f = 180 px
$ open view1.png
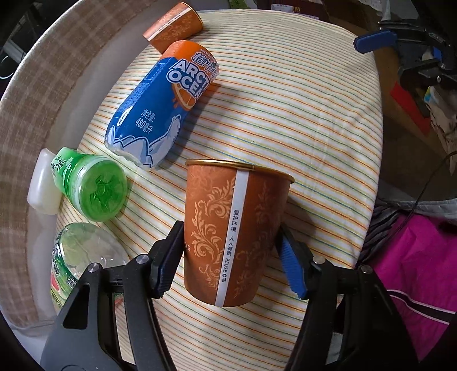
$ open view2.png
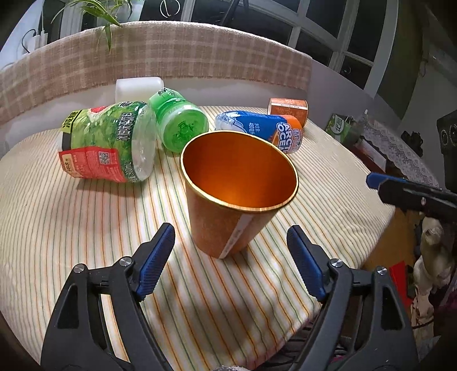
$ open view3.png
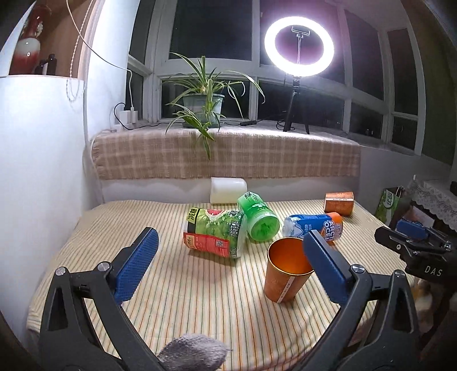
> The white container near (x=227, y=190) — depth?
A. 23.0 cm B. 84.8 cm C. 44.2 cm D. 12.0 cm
C
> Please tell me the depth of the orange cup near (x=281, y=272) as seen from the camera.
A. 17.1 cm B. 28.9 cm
A
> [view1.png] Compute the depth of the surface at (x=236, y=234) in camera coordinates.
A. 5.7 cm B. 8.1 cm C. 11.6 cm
B
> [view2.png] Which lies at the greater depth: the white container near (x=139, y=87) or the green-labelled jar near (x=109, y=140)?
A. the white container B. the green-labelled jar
A
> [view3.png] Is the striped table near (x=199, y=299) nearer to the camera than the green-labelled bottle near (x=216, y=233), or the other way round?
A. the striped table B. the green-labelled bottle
A
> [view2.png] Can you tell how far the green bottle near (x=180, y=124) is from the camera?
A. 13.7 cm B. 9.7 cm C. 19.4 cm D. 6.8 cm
C
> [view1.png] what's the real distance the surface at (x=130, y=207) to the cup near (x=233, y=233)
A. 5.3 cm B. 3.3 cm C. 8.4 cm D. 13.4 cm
D
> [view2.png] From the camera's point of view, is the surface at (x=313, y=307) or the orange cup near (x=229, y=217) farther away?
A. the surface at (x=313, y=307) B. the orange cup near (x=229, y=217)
A
